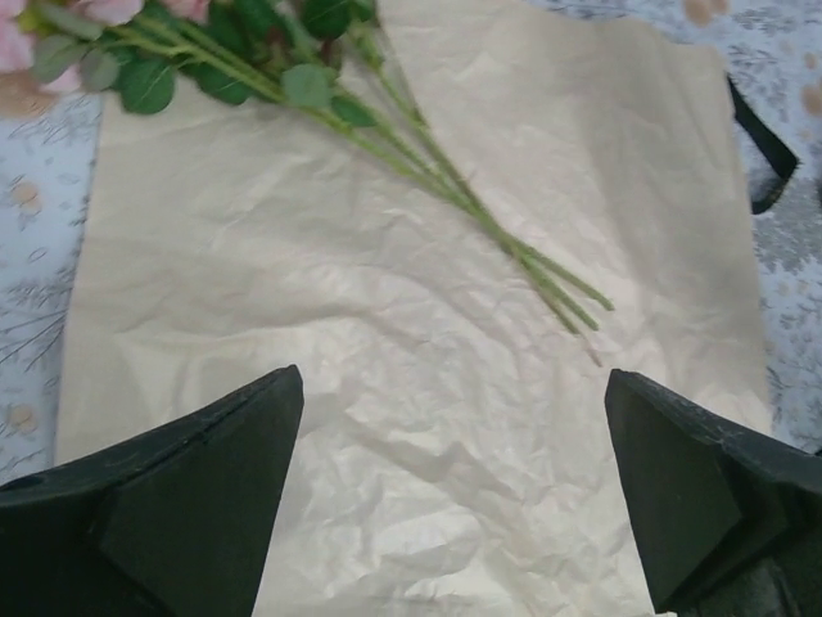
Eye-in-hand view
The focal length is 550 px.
**Question:** For the paper at [272, 257], what's the left/right correction for the gripper?
(A) 5 in left (B) 5 in right
**Answer:** A

**Question:** The paper at [272, 257]: how far in front of the fingers, along the direction the hand points?
(A) 7 in (B) 1 in (C) 2 in (D) 3 in
**Answer:** A

